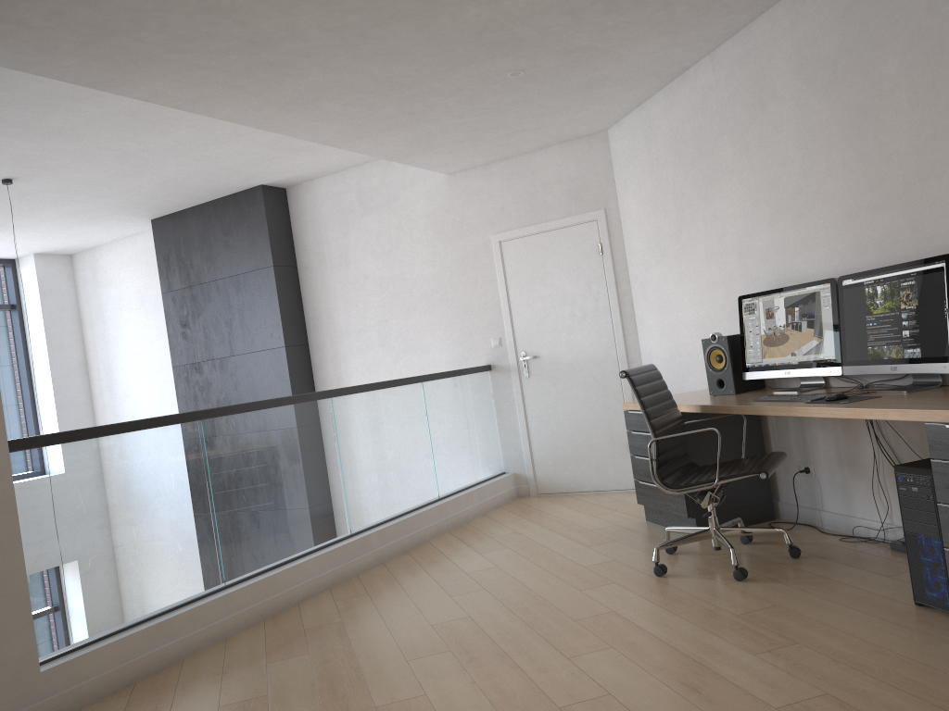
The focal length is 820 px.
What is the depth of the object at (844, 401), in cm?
348.3
